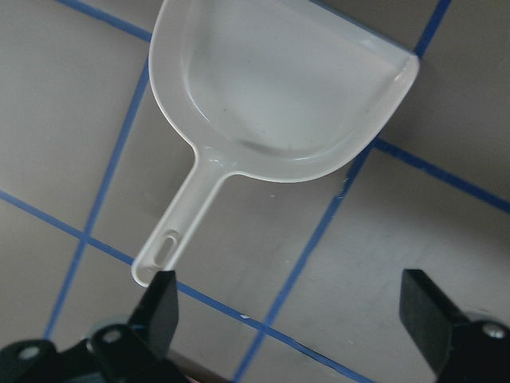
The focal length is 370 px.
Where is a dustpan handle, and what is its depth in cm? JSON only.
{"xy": [181, 217], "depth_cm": 34.5}
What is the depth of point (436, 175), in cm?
36.9
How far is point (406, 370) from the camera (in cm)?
41.6
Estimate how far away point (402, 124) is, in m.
0.364
